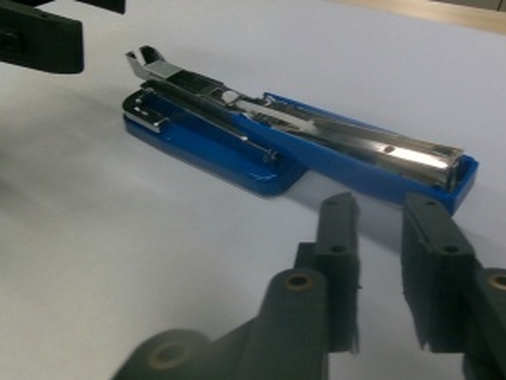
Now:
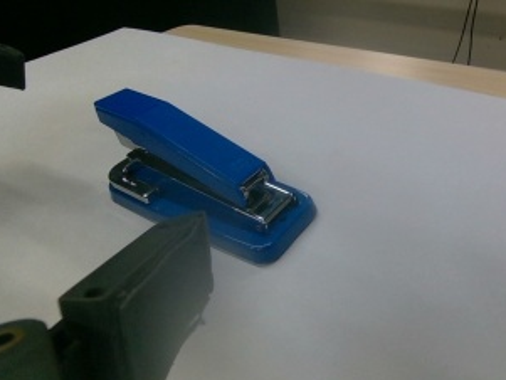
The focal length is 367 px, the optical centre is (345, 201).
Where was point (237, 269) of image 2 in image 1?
[243, 201]
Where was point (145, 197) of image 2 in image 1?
[156, 126]
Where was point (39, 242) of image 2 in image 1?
[56, 167]
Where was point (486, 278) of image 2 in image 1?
[501, 222]
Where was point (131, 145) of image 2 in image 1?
[147, 77]
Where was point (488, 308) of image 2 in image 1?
[500, 252]
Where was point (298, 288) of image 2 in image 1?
[302, 221]
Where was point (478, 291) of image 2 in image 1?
[491, 235]
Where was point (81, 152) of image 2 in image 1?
[100, 85]
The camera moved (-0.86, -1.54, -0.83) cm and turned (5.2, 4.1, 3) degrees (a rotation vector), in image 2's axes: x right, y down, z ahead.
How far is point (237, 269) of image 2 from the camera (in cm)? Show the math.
In image 1: (243, 201)
Lens distortion: small
Corrected for the turn = (243, 201) rotated by (-5.2, -4.1, -3) degrees = (215, 241)
Parallax in y = 241 - 269 = -28 px
Pixels from centre = 241 - 201 = 40 px
Depth = (focal length * move down - pixels from centre * move ahead) / parallax = (367 * (-1.54) - 40 * (-0.83)) / (-28) = (-565.18 - (-33.2)) / (-28) = -531.98 / (-28) = 19.0 cm
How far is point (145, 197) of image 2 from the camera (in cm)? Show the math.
In image 1: (156, 126)
Lens distortion: small
Corrected for the turn = (156, 126) rotated by (-5.2, -4.1, -3) degrees = (121, 169)
Parallax in y = 169 - 197 = -28 px
Pixels from centre = 169 - 201 = -32 px
Depth = (focal length * move down - pixels from centre * move ahead) / parallax = (367 * (-1.54) - (-32) * (-0.83)) / (-28) = (-565.18 - 26.56) / (-28) = -591.74 / (-28) = 21.1 cm
